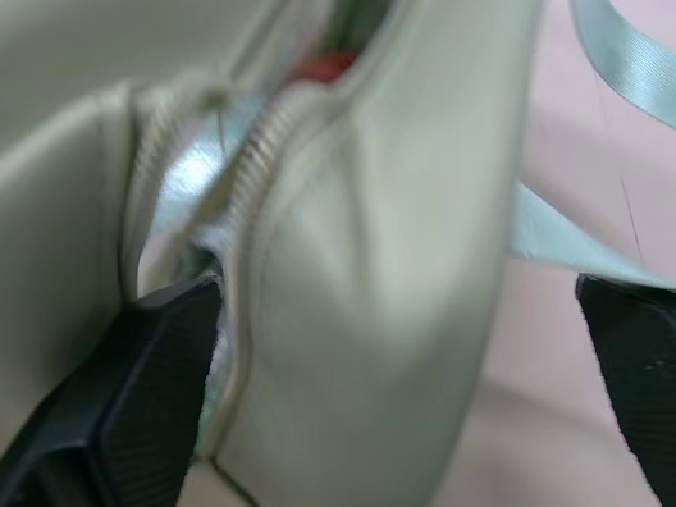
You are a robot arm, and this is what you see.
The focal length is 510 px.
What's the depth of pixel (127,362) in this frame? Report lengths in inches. It's about 2.5 in away.
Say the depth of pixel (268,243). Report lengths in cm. It's 7.6 cm away.
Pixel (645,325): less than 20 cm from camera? yes
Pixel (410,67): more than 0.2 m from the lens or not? no
